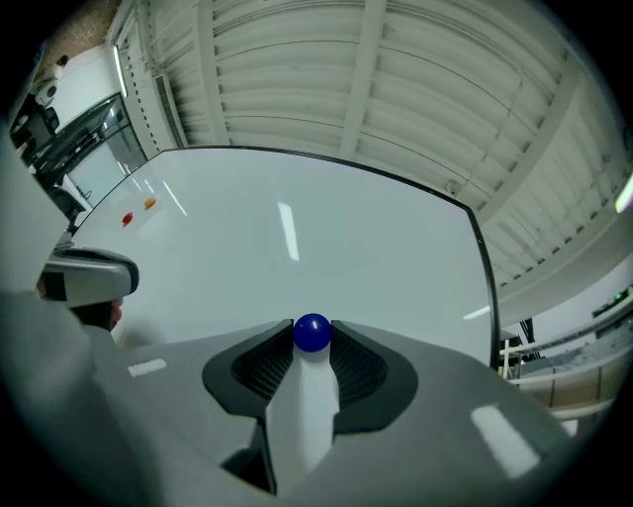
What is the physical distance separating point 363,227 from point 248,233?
0.13 metres

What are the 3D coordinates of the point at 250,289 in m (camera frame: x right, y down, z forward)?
(-0.059, 0.037, 0.131)

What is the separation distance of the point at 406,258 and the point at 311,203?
0.431ft

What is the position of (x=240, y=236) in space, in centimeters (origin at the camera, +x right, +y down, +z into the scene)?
(-8.1, -1.5, 15.5)

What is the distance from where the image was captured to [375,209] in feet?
0.59

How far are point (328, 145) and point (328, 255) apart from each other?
5.298ft

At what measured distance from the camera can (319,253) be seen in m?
0.15

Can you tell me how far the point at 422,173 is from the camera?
1147mm

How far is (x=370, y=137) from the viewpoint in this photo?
1115 mm

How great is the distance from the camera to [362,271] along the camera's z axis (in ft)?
0.46

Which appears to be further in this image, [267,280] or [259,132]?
[259,132]

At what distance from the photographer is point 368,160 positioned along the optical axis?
51.12 inches

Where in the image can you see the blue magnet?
(312, 332)

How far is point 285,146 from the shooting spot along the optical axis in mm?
1536

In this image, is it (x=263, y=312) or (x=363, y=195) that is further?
(x=363, y=195)

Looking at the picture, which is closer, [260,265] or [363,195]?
[260,265]

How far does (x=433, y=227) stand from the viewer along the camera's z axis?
18.3cm

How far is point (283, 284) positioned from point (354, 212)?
11.6 centimetres
